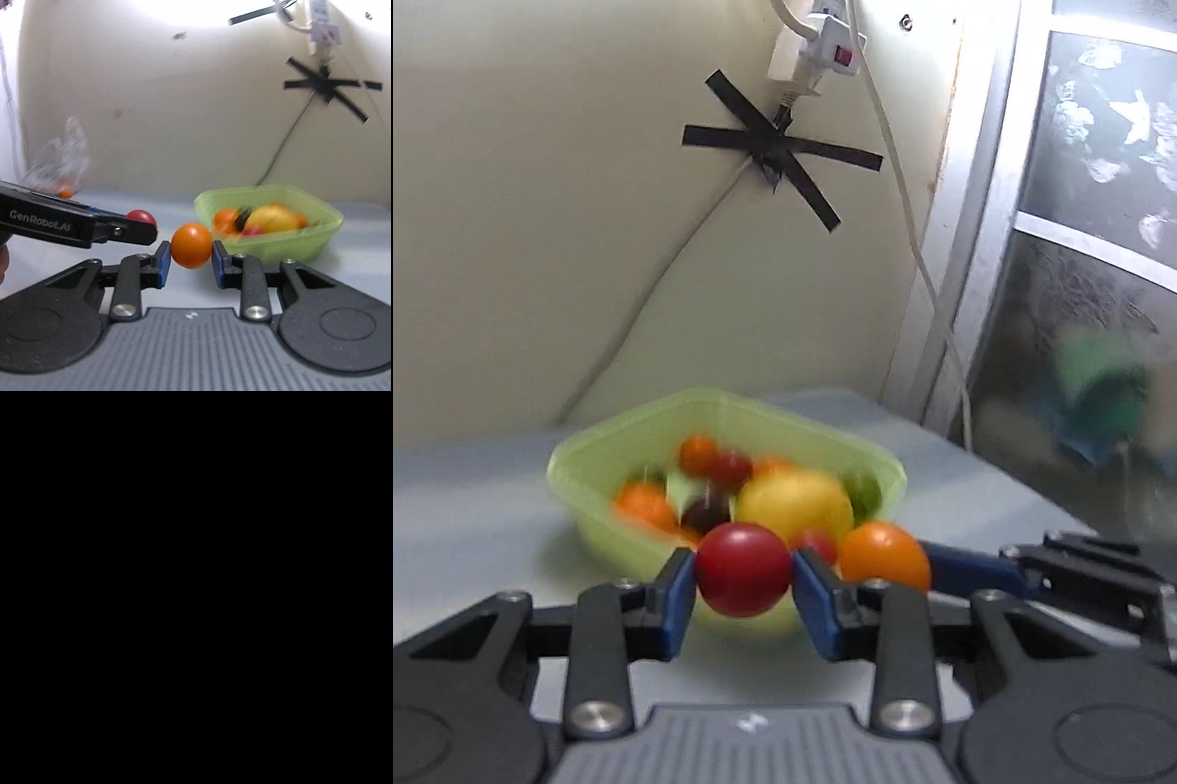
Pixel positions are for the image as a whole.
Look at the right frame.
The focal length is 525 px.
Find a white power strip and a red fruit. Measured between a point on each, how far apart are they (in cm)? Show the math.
White power strip: at (817, 41), depth ≈ 30.9 cm
Red fruit: at (743, 569), depth ≈ 14.3 cm
Difference across the image ≈ 34.1 cm
Depth difference = 30.9 - 14.3 = 16.6 cm
Straight-line distance = √(difference across the image² + depth difference²) = √(34.1² + 16.6²) = 37.9 cm
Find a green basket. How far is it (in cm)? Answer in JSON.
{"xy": [592, 452], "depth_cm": 29.8}
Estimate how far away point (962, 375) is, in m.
0.604
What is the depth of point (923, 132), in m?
0.493
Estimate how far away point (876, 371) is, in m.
0.637
